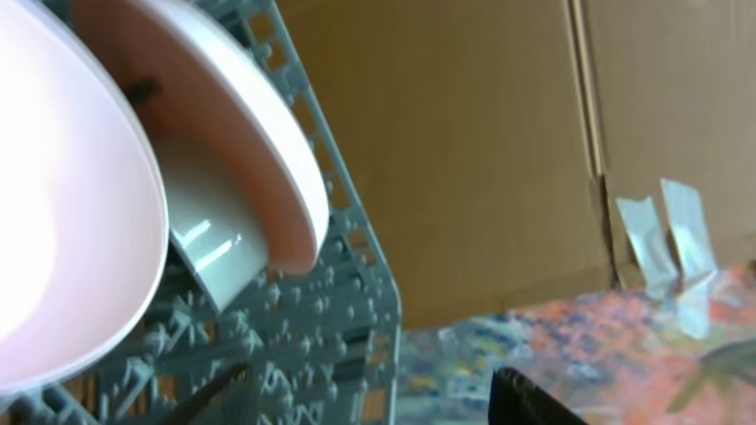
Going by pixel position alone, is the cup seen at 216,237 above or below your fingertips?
Above.
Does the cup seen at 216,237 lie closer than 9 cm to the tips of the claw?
No.
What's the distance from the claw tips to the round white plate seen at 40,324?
About 11 cm.
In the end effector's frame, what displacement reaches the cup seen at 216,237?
Left by 8 cm, then down by 3 cm, then forward by 13 cm.
